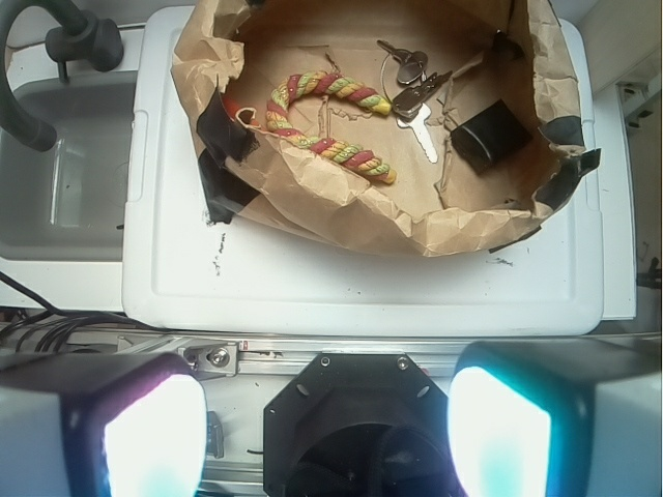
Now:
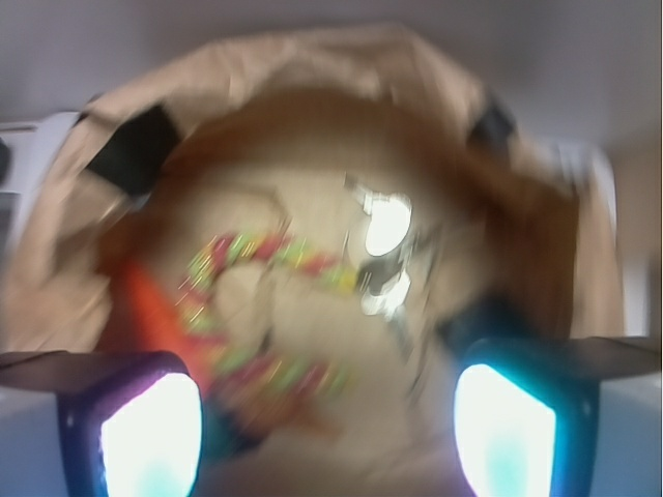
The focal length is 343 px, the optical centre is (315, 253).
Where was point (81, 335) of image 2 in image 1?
[230, 70]
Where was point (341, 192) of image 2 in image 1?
[375, 49]
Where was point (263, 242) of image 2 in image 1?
[323, 78]
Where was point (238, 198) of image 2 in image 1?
[302, 55]
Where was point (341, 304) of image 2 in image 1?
[380, 126]
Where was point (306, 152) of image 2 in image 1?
[348, 20]
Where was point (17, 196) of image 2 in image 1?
[139, 70]
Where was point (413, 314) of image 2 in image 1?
[435, 131]
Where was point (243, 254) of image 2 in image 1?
[309, 86]
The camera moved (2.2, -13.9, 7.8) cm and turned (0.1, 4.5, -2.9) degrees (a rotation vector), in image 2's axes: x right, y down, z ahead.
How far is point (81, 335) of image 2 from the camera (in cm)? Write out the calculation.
In image 1: (230, 70)
Lens distortion: too large to triangulate
Depth: about 11.2 cm
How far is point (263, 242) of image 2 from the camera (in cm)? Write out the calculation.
In image 1: (323, 78)
Lens distortion: small
Without the rotation = (323, 78) rotated by (-0.1, -4.5, 2.9) degrees = (305, 79)
Disparity in y = 79 - 242 = -163 px
Pixels from centre = 79 - 253 = -174 px
Depth = (focal length * move down - pixels from centre * move ahead) / disparity = (343 * (-13.9) - (-174) * 7.8) / (-163) = (-4767.7 - (-1357.2)) / (-163) = -3410.5 / (-163) = 20.9 cm
